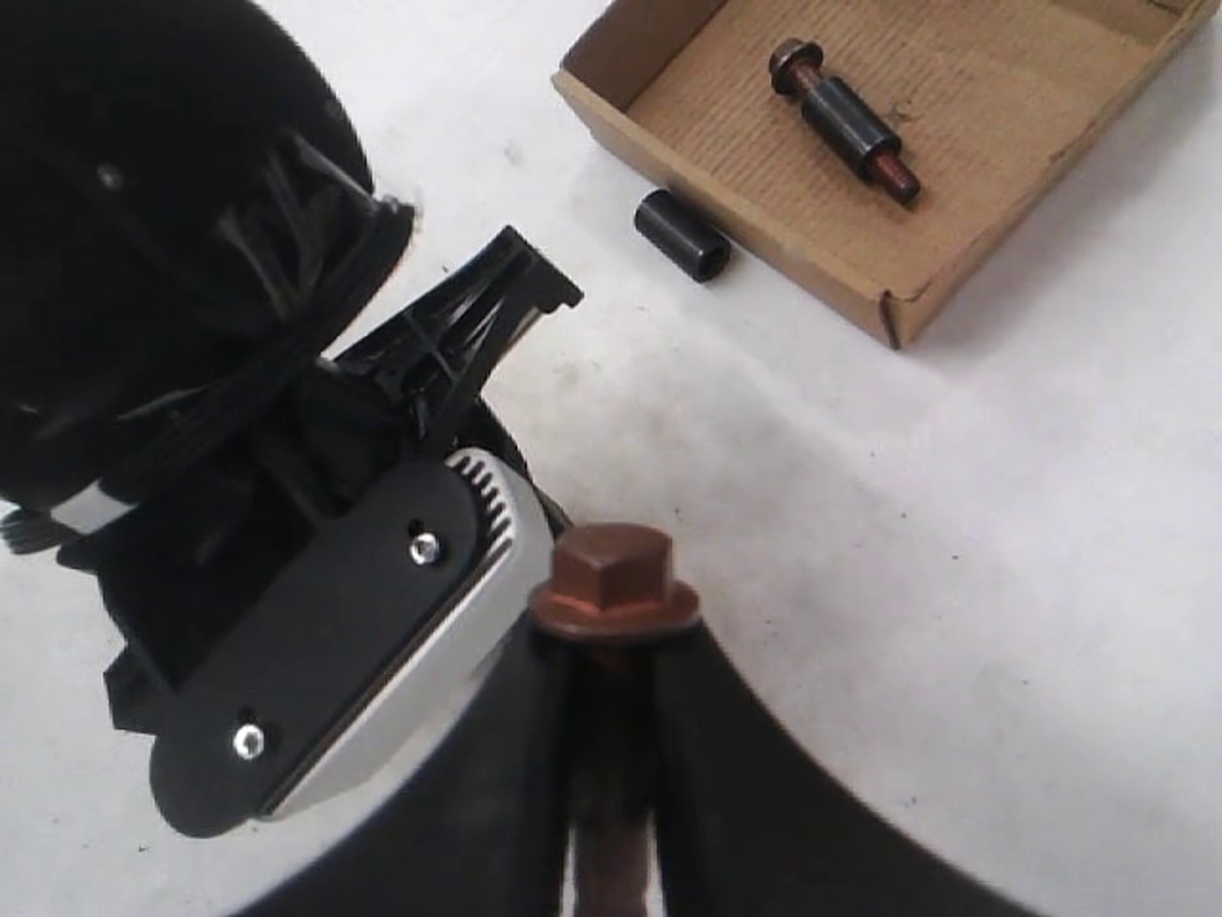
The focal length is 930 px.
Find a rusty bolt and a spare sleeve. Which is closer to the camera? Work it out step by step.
Rusty bolt: pixel (611, 589), depth ≈ 10.4 cm
Spare sleeve: pixel (682, 234), depth ≈ 32.2 cm
Comparison: 10.4 < 32.2
Answer: rusty bolt
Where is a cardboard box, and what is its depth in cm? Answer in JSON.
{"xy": [821, 268], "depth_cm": 27.3}
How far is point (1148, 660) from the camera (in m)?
0.247
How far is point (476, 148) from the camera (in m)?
0.389
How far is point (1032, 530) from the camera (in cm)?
26.7
